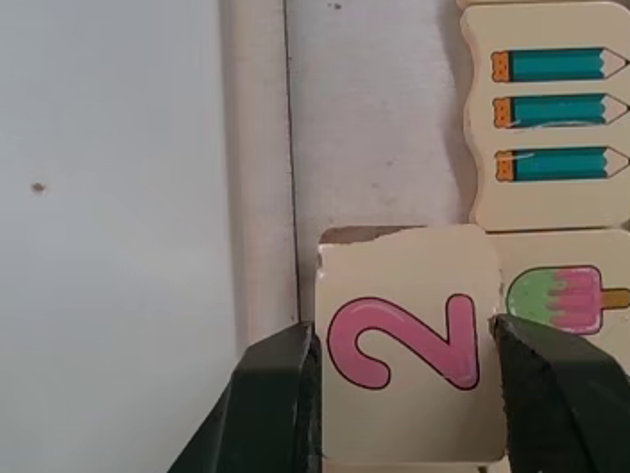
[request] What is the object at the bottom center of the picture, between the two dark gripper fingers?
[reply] It is a cream-colored tile with a pink number 2 on it.
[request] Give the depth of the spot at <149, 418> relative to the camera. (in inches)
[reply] The spot at <149, 418> has a depth from the camera of 4.6 inches.
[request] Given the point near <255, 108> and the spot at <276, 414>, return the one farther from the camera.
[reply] Comparing the point near <255, 108> with the spot at <276, 414>, the object at greater depth is the point near <255, 108>.
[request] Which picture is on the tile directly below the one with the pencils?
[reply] a pink and green popsicle
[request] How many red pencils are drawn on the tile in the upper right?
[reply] The pencils on that tile are teal, not red, and there are three of them.
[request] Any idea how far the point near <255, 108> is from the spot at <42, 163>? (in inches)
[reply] The distance from the point near <255, 108> to the spot at <42, 163> is 1.4 inches.
